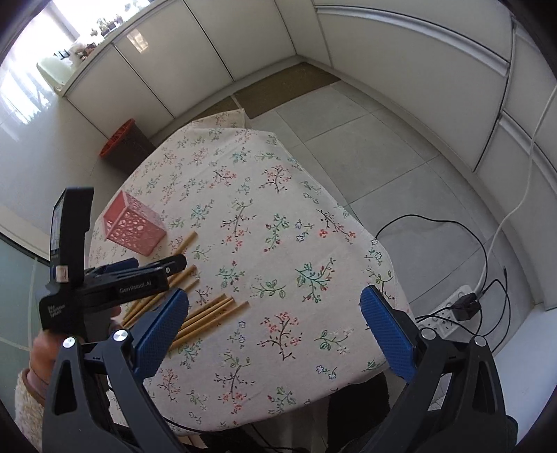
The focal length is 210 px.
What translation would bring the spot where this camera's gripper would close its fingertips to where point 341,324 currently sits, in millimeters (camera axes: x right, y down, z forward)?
(69, 63, 75)

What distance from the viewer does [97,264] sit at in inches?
17.18

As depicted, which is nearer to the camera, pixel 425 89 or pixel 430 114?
pixel 425 89

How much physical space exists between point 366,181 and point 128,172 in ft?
3.66

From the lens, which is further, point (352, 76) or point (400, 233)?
point (352, 76)

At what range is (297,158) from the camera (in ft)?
2.23

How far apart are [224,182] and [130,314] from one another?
1.004ft

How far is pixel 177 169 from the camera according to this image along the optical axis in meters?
0.44

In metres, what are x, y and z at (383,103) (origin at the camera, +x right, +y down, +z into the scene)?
(0.414, -0.481, 0.635)

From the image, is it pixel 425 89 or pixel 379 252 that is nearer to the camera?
pixel 379 252

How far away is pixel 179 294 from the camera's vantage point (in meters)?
0.10

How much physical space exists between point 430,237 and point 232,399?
1.732 ft

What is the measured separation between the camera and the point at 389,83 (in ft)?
1.62

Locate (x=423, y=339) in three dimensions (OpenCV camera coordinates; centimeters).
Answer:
(5.8, 4.2, 6.1)

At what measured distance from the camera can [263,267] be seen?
0.872 ft

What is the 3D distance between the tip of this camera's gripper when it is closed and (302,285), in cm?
11.6

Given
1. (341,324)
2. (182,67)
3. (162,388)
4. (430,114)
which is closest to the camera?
(341,324)

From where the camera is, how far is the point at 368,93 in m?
0.68

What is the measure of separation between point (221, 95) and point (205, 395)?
132.6cm

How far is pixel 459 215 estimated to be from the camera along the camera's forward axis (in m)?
0.41

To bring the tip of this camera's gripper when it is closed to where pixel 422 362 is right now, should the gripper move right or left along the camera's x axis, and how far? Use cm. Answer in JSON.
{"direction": "right", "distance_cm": 5.0}

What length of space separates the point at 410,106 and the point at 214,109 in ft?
3.28

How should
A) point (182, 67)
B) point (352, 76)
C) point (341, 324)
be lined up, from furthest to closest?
point (182, 67), point (352, 76), point (341, 324)

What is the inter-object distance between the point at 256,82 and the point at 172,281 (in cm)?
121.2

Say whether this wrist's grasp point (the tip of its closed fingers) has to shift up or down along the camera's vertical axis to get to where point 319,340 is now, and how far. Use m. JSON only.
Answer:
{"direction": "down", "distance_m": 0.081}

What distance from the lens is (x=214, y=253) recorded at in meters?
0.30

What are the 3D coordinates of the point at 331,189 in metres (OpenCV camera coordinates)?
(0.160, -0.114, 0.586)
